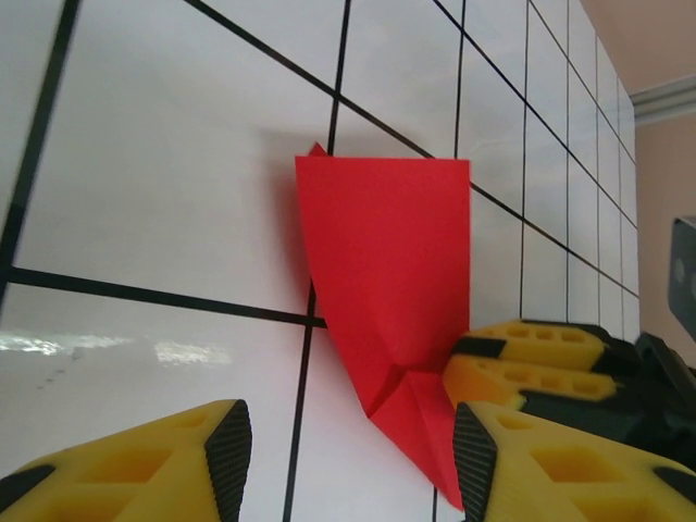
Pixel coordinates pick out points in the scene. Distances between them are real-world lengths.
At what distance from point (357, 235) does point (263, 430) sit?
81mm

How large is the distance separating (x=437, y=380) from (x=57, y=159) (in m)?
0.167

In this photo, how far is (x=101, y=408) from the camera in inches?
4.61

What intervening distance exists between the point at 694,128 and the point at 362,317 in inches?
29.62

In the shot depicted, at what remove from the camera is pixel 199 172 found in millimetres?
142

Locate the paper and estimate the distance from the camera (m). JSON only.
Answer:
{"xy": [386, 250], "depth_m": 0.180}

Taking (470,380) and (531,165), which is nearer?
(470,380)

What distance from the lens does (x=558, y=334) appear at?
0.647 ft

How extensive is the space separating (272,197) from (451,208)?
8.2 centimetres

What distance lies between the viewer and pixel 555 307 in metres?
0.364

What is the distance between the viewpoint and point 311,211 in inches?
6.28

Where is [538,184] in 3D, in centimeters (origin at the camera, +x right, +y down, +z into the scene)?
(16.0, -6.6, 35.5)

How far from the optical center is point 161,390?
0.129m

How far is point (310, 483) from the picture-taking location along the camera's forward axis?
6.57 inches

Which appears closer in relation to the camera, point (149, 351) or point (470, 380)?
point (149, 351)

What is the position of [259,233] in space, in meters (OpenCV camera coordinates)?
(-0.032, -0.011, 0.157)

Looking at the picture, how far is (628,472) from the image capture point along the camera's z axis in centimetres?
6.1
